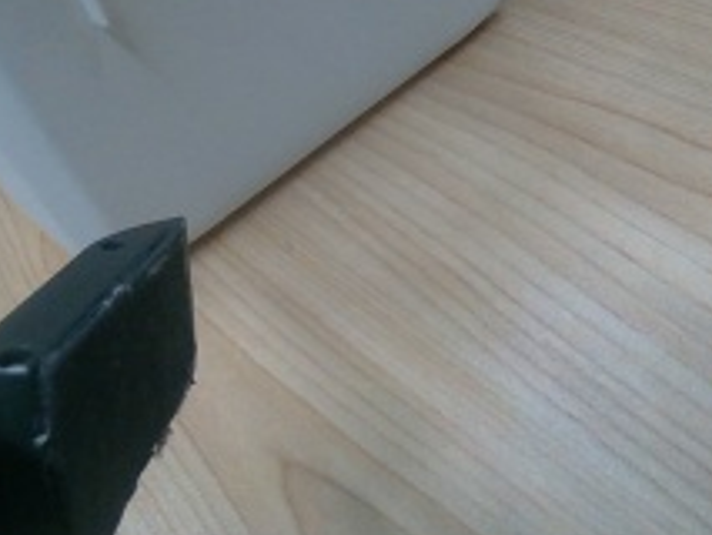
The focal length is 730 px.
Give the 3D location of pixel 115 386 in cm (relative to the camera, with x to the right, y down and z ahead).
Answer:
(-2.5, 1.2, 7.7)

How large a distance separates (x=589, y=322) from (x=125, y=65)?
11.3 centimetres

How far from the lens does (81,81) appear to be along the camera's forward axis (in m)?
0.151

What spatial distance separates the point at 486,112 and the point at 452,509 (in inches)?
4.58

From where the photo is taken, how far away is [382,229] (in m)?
0.184

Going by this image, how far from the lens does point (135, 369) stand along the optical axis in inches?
3.22

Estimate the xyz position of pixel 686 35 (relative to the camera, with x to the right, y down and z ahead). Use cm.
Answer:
(10.0, -7.0, 20.9)

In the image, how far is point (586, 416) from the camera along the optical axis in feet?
0.457

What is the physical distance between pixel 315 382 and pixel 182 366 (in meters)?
0.065

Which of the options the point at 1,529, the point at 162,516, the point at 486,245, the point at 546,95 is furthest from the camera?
the point at 546,95

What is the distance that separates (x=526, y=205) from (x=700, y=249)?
0.042 metres

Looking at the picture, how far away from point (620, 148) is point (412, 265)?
6.4cm

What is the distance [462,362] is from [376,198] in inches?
2.25

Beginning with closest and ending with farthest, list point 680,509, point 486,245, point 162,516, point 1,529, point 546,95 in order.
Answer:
point 1,529
point 680,509
point 162,516
point 486,245
point 546,95

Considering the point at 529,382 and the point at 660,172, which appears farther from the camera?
the point at 660,172

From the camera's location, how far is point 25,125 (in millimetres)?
149

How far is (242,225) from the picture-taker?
197mm

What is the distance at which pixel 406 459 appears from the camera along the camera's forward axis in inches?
5.61

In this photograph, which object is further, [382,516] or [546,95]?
[546,95]

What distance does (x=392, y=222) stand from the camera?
185mm

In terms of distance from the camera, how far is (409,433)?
14.6cm

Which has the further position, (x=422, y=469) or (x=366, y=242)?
(x=366, y=242)

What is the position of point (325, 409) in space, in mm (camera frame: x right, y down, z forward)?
(-6, 29, 154)
